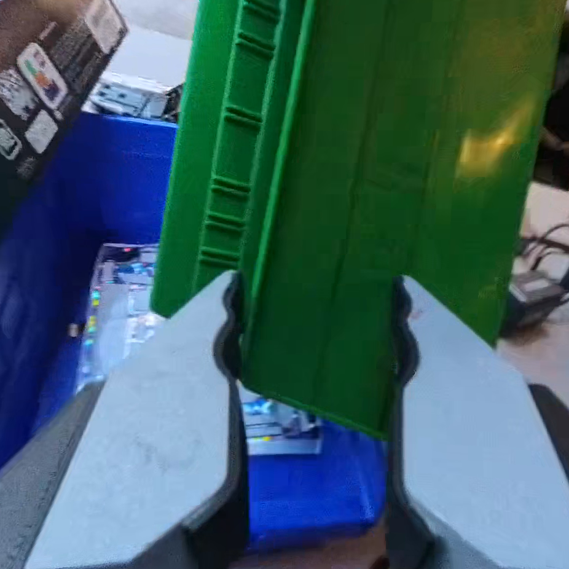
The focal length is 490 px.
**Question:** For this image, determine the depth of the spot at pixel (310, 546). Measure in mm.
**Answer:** 291 millimeters

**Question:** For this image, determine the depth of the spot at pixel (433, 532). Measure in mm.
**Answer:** 64 millimeters

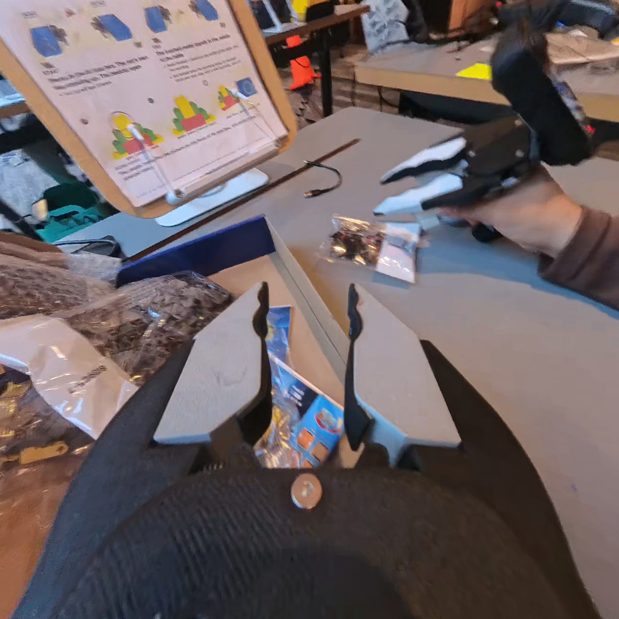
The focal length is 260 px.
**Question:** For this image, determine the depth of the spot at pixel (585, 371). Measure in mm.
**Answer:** 237 millimeters

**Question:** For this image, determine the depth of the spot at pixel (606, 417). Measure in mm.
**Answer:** 213 millimeters

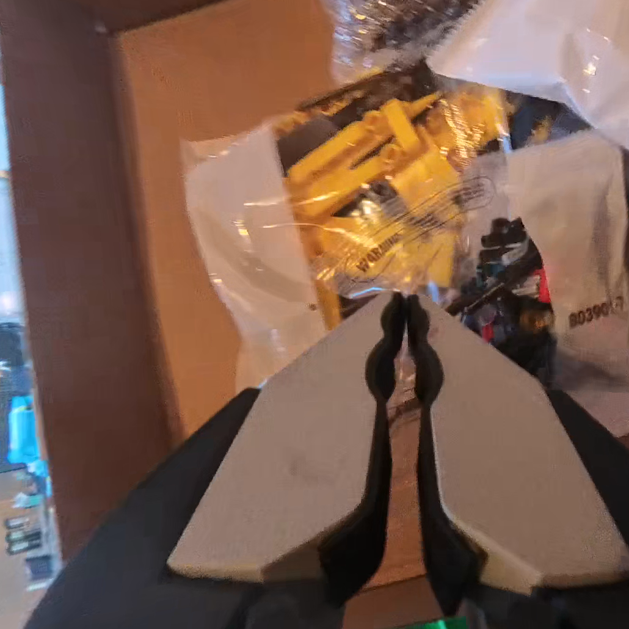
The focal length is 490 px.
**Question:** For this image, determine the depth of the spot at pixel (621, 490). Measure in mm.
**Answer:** 66 millimeters

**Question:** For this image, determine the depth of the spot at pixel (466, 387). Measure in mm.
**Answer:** 91 millimeters

